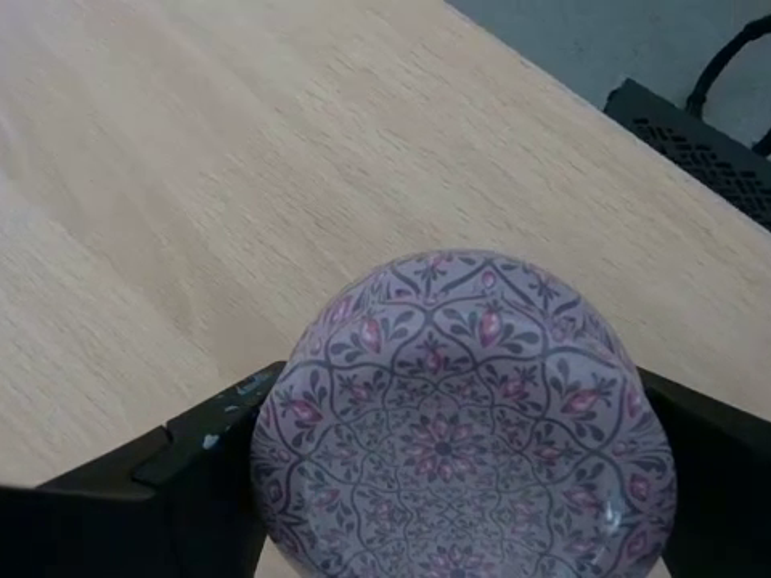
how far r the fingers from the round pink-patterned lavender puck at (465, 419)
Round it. The straight-line distance between the gripper tips and the round pink-patterned lavender puck at (465, 419) is 4 cm.
